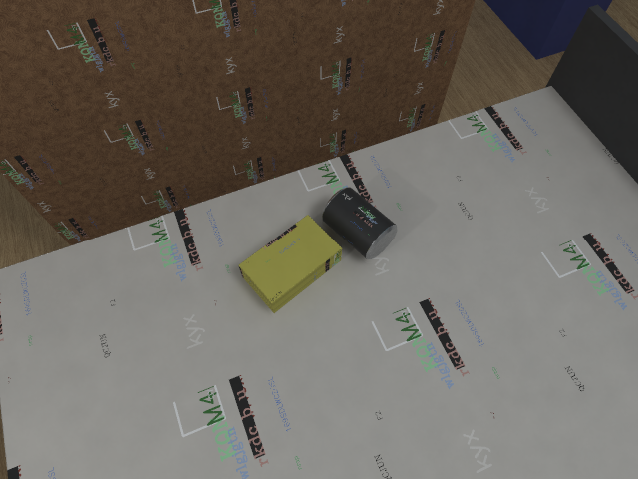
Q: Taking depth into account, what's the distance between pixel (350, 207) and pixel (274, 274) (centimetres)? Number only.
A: 16.3
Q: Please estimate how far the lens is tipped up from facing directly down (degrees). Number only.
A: 29
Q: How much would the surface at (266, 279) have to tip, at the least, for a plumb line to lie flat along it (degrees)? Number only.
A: 90
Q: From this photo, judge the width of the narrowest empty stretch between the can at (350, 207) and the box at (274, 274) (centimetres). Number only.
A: 1.7
